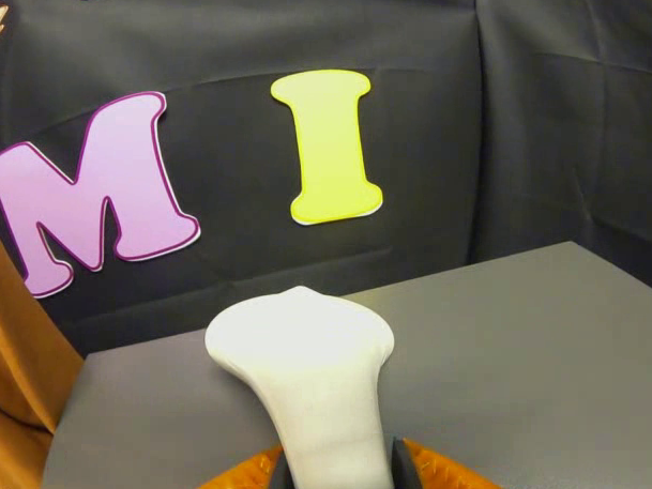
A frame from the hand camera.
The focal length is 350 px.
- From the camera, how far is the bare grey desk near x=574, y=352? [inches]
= 6.8
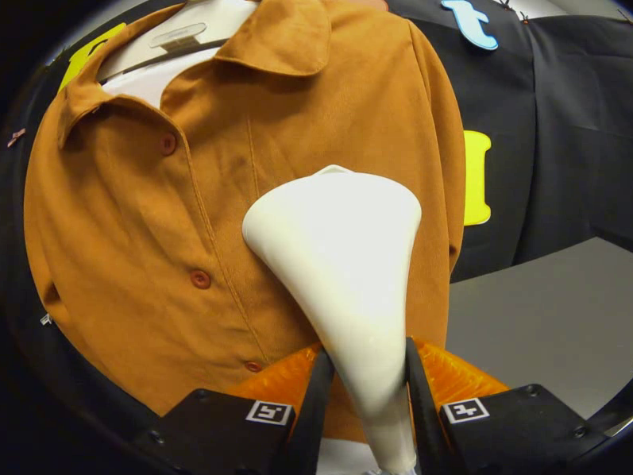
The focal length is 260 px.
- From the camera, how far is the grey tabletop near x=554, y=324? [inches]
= 7.6
